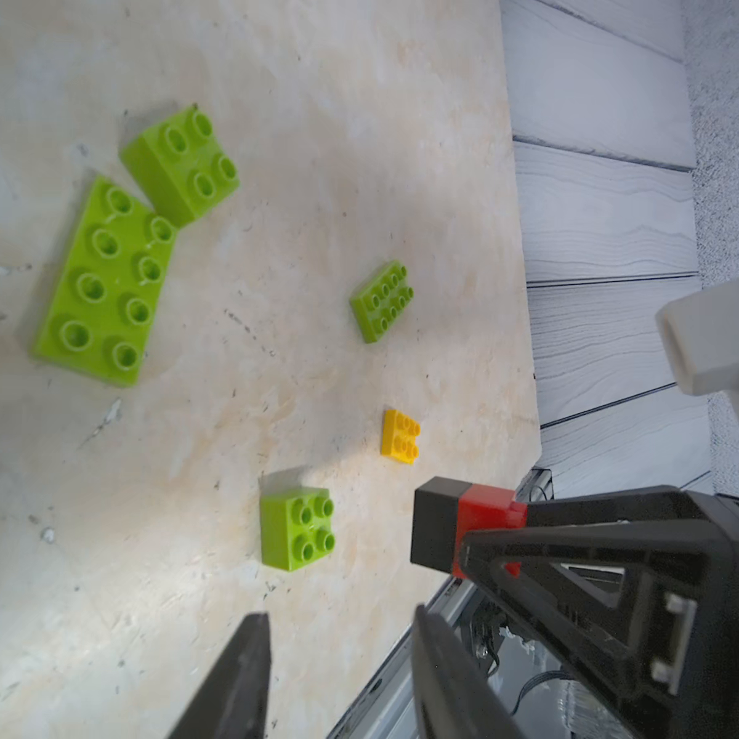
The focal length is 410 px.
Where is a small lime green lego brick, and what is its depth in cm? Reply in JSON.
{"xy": [295, 512], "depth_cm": 19.3}
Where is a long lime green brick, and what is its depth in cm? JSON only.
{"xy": [98, 321], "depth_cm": 13.9}
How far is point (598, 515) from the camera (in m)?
0.168
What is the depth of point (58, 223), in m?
0.139
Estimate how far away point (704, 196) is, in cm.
53.6
